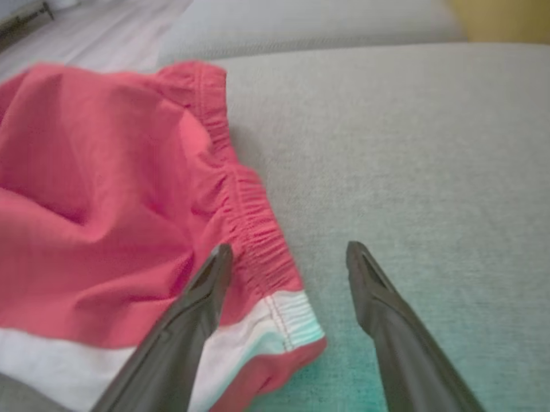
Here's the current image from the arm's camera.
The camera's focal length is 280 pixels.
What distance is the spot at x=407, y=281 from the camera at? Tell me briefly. It's 12.7 centimeters away.
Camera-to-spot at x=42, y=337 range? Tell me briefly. The depth is 9.7 centimeters.
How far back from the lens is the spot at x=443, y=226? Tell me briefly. 14.4 centimeters or so.
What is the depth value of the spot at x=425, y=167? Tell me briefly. Around 17.2 centimeters.
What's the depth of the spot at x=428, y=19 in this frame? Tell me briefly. Roughly 46.3 centimeters from the viewpoint.
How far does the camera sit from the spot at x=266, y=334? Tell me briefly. It's about 9.9 centimeters away.
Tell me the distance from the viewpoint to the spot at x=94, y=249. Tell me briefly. 11.0 centimeters, roughly.
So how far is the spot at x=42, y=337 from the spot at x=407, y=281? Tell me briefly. Straight line: 14.9 centimeters.
